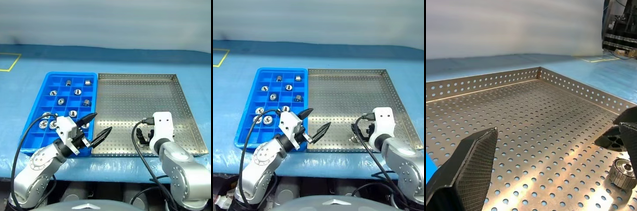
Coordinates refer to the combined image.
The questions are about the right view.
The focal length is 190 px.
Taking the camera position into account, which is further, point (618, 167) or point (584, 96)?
point (584, 96)

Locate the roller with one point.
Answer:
(622, 172)

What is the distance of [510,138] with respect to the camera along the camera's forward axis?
296 millimetres

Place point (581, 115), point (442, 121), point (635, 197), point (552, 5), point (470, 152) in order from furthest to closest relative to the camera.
point (552, 5) > point (581, 115) > point (442, 121) > point (635, 197) > point (470, 152)

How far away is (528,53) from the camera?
85.8cm

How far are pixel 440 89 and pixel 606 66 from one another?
2.400 feet

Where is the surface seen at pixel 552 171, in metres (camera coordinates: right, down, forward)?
(0.028, 0.089, 0.247)

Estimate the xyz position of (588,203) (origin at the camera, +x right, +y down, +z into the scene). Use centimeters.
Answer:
(6.7, 11.4, 21.3)

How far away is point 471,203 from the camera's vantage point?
2.74 inches

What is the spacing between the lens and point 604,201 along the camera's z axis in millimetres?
218

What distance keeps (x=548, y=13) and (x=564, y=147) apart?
73.8cm

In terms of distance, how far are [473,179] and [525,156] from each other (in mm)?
199

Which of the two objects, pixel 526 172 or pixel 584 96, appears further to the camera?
pixel 584 96

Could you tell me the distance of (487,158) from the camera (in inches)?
3.50

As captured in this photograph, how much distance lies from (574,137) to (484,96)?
213mm

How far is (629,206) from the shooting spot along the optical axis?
0.714 ft

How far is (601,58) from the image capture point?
1.03 meters

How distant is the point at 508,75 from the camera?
489mm
